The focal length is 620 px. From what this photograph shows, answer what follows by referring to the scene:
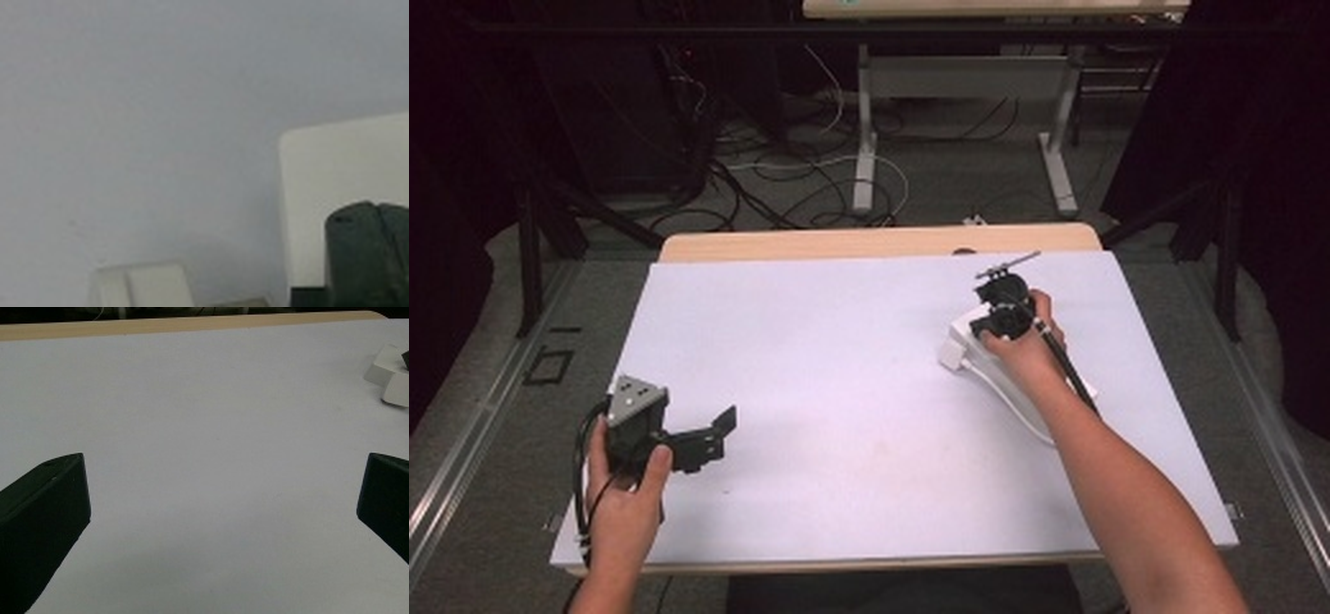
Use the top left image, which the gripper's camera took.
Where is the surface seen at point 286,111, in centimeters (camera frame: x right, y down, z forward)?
(2.1, -1.1, 15.8)

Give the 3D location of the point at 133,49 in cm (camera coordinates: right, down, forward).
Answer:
(-1.8, -2.8, 17.8)

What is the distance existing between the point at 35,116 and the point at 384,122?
0.096 meters

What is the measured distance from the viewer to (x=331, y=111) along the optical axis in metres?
0.155

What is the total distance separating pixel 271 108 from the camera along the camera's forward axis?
0.523ft

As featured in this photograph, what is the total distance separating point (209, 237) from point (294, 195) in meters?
0.034

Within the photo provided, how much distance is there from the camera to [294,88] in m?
0.160

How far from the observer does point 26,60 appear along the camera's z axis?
0.184m

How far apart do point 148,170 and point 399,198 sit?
6.9 cm

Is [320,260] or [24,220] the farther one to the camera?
[24,220]

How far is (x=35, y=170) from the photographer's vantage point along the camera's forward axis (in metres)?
0.168

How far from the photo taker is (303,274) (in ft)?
0.374

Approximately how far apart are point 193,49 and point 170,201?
0.145 feet

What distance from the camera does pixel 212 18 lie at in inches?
6.93

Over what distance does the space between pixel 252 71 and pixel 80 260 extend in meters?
0.065

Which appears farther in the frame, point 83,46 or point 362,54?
point 83,46

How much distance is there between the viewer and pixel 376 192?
0.117 metres

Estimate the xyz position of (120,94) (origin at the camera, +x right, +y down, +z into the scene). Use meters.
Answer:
(-0.021, -0.015, 0.172)

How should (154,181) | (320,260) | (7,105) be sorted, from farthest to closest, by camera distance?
1. (7,105)
2. (154,181)
3. (320,260)

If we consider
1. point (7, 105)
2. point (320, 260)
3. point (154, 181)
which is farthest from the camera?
point (7, 105)

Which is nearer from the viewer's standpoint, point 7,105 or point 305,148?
point 305,148

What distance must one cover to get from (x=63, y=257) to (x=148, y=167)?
3.0 cm

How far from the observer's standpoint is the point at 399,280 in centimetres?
6.8
